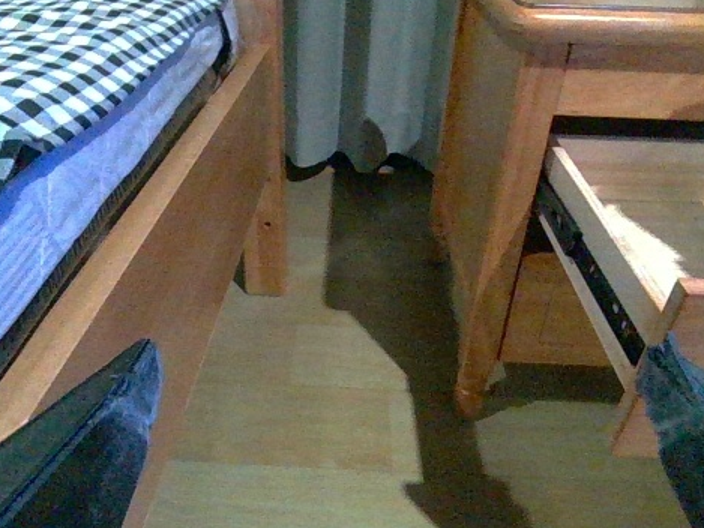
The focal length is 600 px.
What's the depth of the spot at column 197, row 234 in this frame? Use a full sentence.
From where the picture was taken, the spot at column 197, row 234 is about 45.2 centimetres away.
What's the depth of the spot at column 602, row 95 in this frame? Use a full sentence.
From where the picture was taken, the spot at column 602, row 95 is about 50.1 centimetres away.
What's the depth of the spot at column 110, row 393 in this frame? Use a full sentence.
From where the picture was taken, the spot at column 110, row 393 is about 8.4 centimetres away.
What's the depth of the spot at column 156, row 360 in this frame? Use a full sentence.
From where the picture was taken, the spot at column 156, row 360 is about 10.4 centimetres away.
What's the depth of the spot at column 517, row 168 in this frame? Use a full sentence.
From where the picture was taken, the spot at column 517, row 168 is about 53.8 centimetres away.
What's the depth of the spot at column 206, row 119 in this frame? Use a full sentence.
From where the picture was taken, the spot at column 206, row 119 is about 50.7 centimetres away.
